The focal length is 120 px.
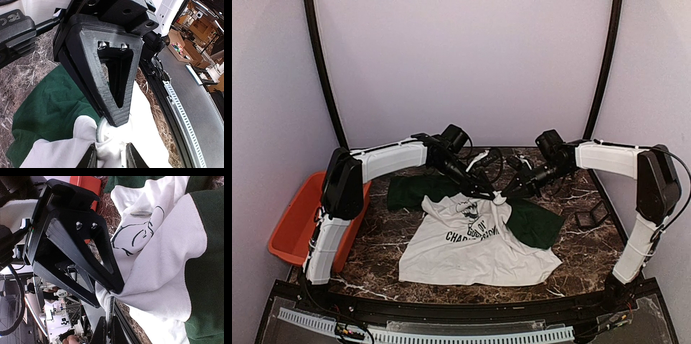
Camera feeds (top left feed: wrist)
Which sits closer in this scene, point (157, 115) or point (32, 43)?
point (32, 43)

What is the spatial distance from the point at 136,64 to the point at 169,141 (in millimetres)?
298

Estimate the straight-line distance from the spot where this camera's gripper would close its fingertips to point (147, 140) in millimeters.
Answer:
209

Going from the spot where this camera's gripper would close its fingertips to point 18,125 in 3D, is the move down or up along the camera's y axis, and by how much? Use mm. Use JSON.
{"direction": "down", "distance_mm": 26}

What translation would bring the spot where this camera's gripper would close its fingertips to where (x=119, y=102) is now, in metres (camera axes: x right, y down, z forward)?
(0.007, -0.039, 0.006)

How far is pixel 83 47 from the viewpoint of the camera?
7.3 centimetres

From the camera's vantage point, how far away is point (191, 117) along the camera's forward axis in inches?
14.95

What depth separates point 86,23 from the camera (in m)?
0.072

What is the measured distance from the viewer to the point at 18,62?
273 millimetres

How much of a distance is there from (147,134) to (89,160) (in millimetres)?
248

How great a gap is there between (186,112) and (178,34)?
2.319 ft

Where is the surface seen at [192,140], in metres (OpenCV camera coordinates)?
(0.287, 0.193, 0.311)

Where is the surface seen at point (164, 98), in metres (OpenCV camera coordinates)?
(0.198, 0.048, 0.391)

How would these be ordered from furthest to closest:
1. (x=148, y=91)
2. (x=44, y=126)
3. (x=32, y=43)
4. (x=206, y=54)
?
(x=206, y=54)
(x=148, y=91)
(x=44, y=126)
(x=32, y=43)

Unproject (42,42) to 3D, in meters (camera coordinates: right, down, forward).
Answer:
(-0.229, -0.143, 0.354)

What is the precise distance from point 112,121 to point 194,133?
1.366 feet

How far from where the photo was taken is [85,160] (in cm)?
6.5

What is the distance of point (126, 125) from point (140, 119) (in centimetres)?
21.2

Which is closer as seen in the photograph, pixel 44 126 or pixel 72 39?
pixel 72 39

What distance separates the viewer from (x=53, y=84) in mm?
273

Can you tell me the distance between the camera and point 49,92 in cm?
25.1

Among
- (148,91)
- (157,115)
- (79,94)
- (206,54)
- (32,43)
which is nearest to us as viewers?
(32,43)

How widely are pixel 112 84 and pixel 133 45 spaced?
4.0cm

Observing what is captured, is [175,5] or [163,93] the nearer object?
[175,5]

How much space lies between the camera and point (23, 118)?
19.5cm

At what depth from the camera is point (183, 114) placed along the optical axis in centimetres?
37.1

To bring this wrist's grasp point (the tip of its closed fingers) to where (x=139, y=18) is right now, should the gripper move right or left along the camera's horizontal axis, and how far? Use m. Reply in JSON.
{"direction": "right", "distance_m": 0.021}
